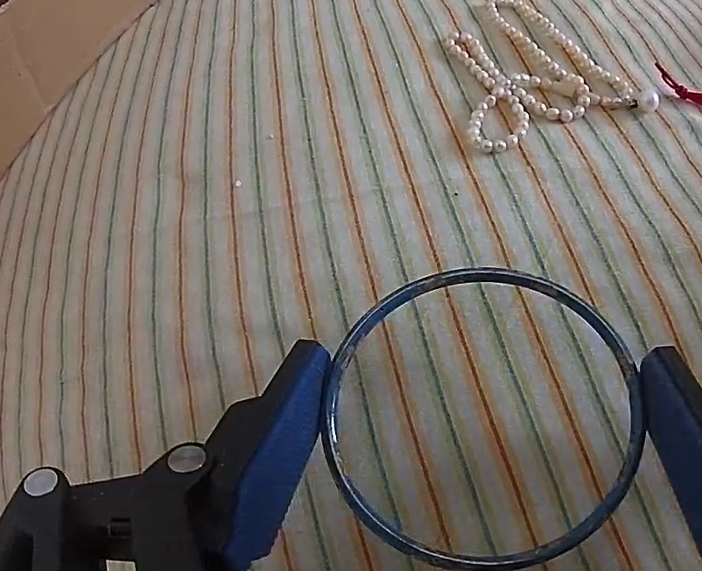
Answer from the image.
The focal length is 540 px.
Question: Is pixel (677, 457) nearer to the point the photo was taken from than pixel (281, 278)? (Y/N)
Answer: Y

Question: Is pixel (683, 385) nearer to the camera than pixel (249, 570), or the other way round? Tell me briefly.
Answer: Pixel (683, 385) is closer to the camera.

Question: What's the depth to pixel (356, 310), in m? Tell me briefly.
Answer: About 0.147m.

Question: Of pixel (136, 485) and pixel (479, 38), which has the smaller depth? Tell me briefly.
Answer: That's pixel (136, 485).

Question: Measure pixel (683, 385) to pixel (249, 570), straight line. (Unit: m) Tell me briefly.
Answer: Best guess: 0.106m.

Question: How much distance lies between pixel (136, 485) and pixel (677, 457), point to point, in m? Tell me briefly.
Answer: It comes to 0.088m.

